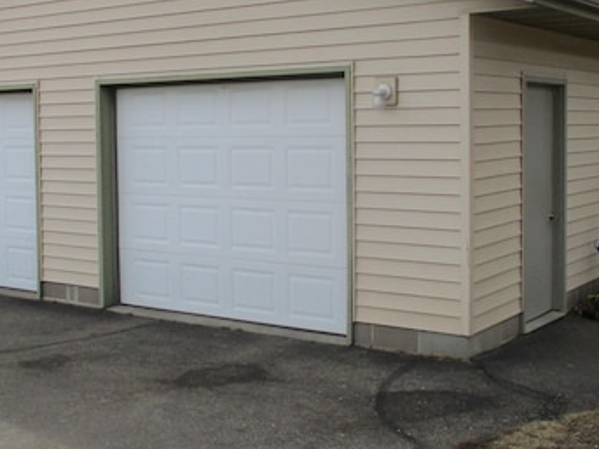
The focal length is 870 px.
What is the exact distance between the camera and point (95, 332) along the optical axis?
7400mm

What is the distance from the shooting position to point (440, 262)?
630 centimetres

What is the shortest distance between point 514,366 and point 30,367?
11.4ft

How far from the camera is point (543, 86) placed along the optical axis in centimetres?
743

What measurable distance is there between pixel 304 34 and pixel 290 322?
7.73ft

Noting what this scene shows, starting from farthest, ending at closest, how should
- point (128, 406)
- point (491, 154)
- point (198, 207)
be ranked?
point (198, 207), point (491, 154), point (128, 406)

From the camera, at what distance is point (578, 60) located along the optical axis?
25.7 feet

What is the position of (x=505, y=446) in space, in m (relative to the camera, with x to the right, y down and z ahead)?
(1.08, 1.16, 4.63)

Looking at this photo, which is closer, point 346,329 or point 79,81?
point 346,329

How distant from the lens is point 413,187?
21.0 feet

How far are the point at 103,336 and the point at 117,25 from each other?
9.21 ft

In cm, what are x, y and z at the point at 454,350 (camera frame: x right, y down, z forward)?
(112, 90, 629)

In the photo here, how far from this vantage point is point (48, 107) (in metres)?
8.43

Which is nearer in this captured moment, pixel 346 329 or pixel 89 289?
pixel 346 329

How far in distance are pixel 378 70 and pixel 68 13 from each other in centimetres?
341

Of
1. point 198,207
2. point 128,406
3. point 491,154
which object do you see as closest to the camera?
point 128,406

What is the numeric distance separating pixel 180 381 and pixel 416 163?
7.48 feet

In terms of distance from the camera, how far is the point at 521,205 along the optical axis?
22.8ft

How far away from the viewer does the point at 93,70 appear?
8.07m

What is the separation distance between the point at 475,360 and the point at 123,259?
3607 millimetres

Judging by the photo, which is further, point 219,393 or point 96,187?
point 96,187

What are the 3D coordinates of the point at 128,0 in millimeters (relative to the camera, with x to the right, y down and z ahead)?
(-1552, -2027, 7752)

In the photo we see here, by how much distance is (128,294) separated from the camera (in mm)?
8264
